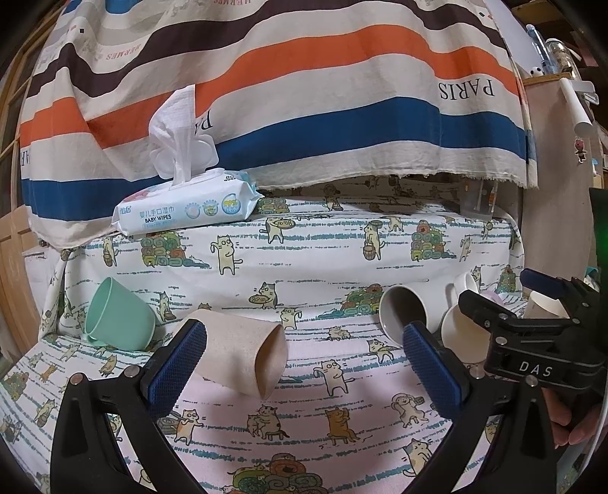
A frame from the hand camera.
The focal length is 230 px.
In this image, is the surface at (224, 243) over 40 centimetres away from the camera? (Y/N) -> N.
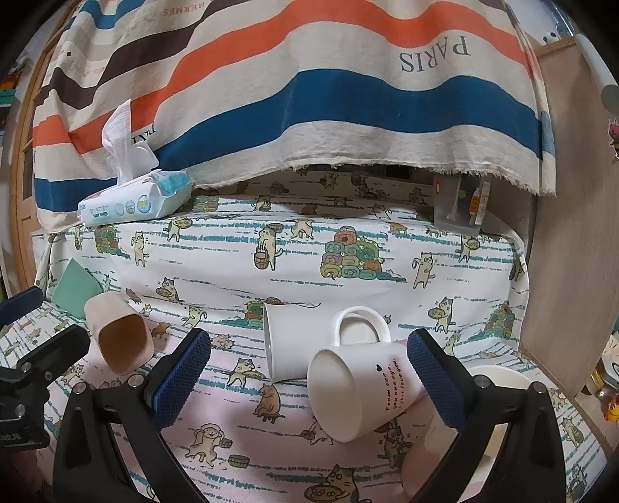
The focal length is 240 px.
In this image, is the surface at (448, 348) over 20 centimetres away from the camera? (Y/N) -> Y.
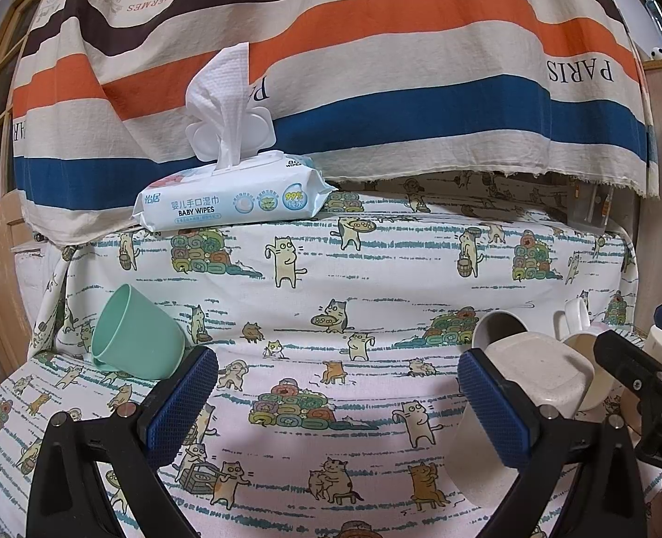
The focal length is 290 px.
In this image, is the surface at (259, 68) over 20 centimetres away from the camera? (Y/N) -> Y.
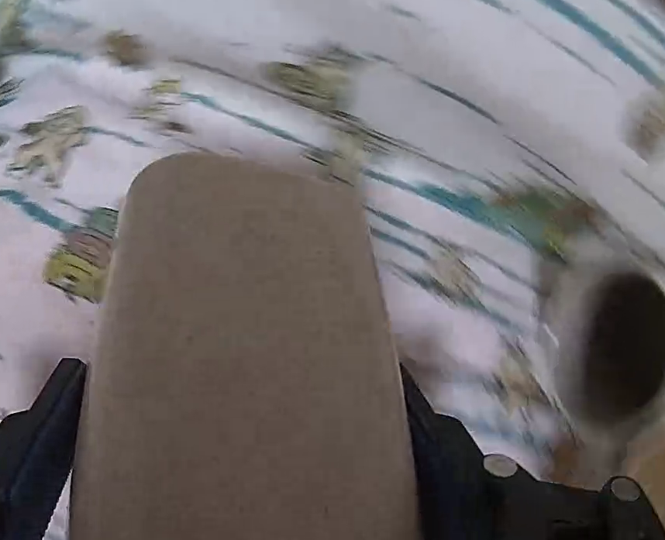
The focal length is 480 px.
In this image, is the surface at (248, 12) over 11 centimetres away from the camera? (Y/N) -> Y.
